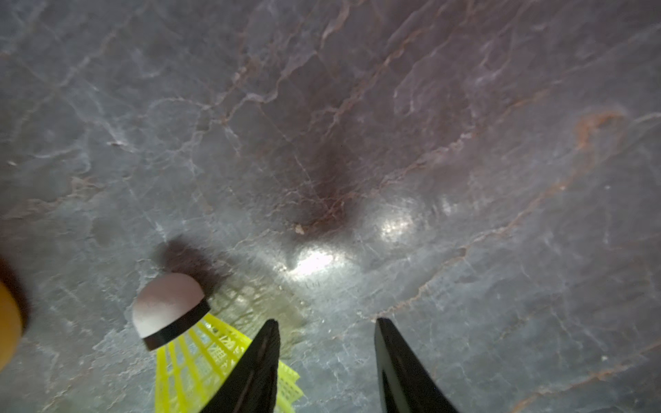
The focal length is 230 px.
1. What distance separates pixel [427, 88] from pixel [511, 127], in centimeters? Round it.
4 centimeters or so.
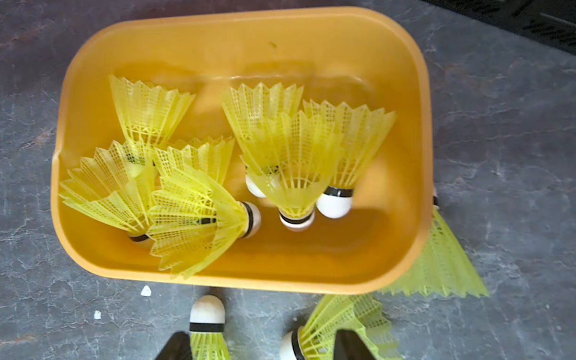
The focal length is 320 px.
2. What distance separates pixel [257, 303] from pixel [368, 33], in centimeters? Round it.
20 centimeters or so.
